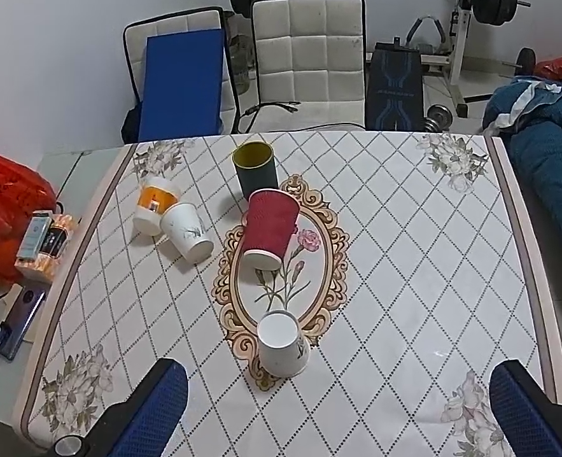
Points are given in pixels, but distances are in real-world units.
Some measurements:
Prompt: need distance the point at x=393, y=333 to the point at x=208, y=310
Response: roughly 29.6 cm

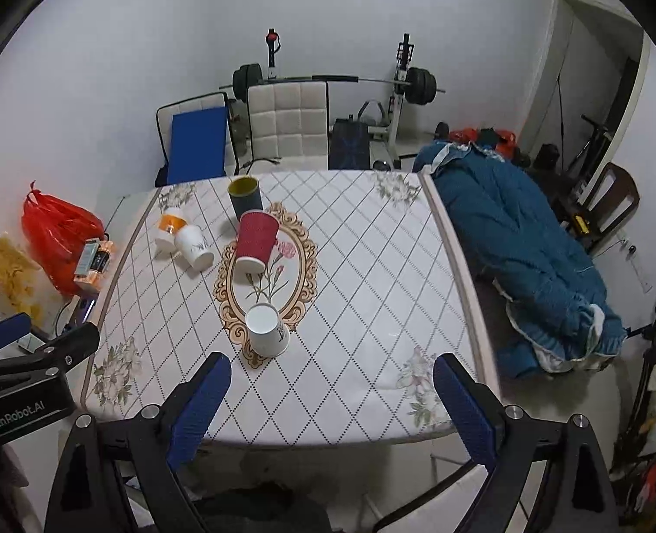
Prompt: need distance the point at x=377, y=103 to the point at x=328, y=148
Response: roughly 119.8 cm

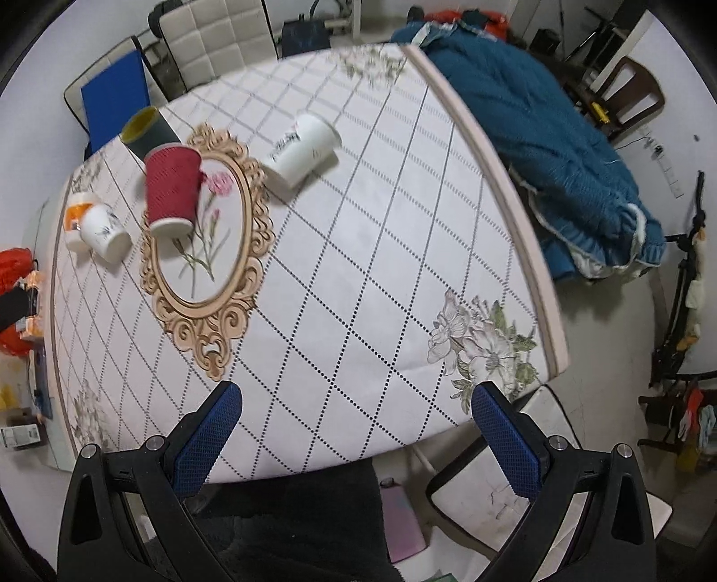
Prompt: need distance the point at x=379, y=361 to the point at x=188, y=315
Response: roughly 24.7 cm

